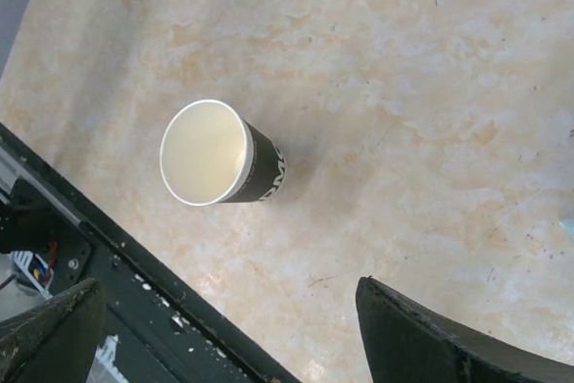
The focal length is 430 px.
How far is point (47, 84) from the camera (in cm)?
62.8
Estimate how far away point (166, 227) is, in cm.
50.5
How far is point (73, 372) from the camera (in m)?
0.120
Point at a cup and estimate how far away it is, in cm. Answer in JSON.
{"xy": [221, 162], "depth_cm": 43.6}
